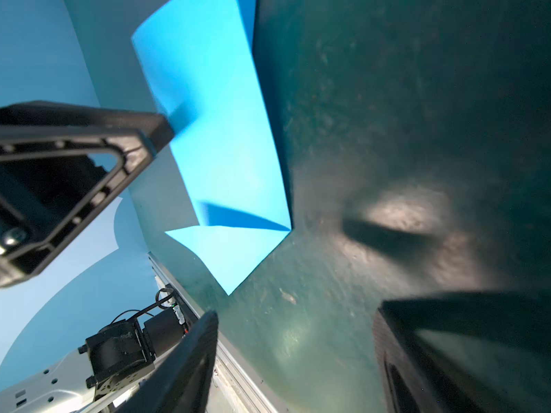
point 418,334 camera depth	0.08 m.
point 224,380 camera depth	0.37 m.
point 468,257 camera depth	0.06 m.
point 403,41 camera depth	0.06 m.
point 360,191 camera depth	0.08 m.
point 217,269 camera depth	0.23 m.
